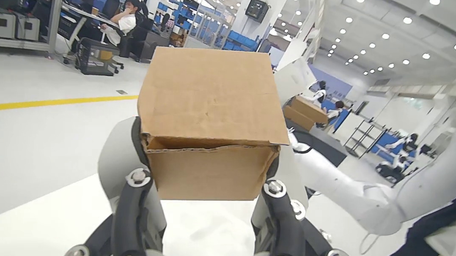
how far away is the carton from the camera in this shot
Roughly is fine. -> 104mm.
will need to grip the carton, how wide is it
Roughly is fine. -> 73mm.
